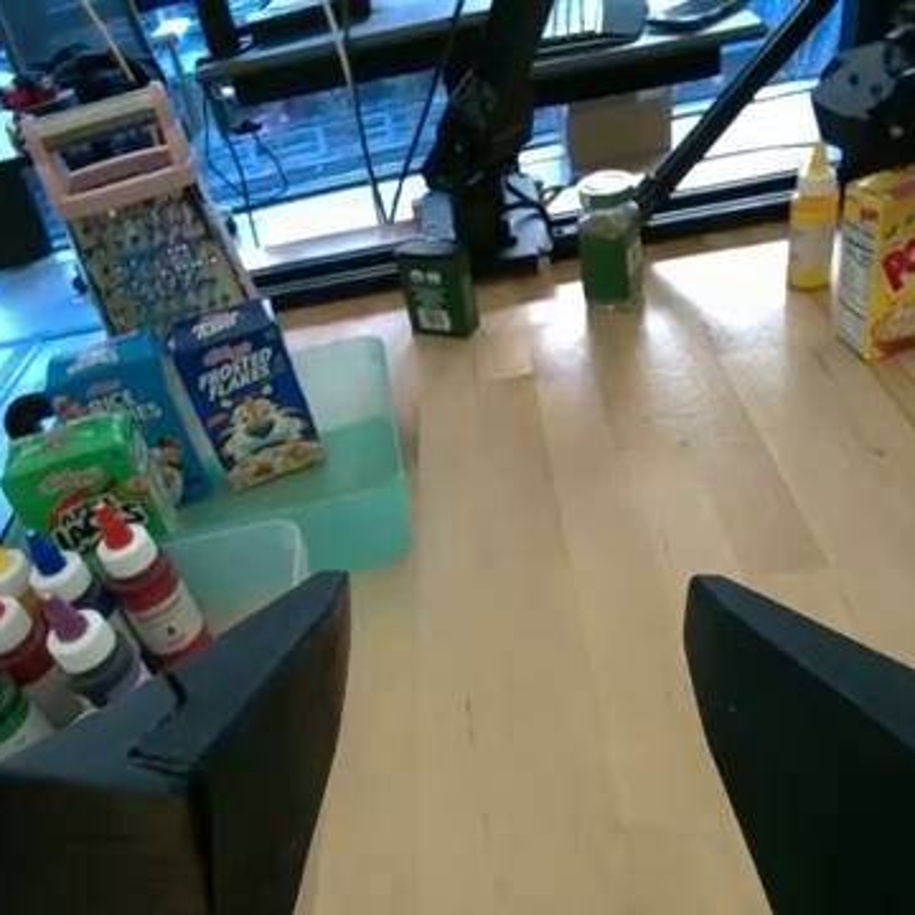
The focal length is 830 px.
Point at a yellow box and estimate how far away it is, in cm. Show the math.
Location: (903, 283)
Endpoints: (902, 169), (902, 349)
Size in the image = 349 − 169 = 180 px
Actual size ≈ 12.8 cm
Distance from the camera = focal length × actual size / size in the image = 830 × 12.8 / 180 = 59.0 cm
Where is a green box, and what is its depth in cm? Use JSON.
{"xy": [80, 466], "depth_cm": 46.5}
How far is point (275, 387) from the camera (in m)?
0.570
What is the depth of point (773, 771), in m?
0.083
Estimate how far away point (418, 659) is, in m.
0.462
